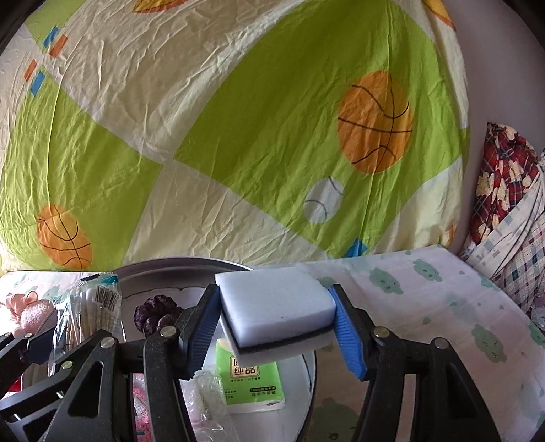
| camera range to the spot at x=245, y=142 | 27.5 cm |
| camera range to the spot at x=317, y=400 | 13.4 cm |
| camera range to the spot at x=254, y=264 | 34.4 cm |
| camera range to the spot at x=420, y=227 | 34.6 cm |
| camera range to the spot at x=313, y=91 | 25.6 cm |
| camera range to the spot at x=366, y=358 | 6.2 cm |
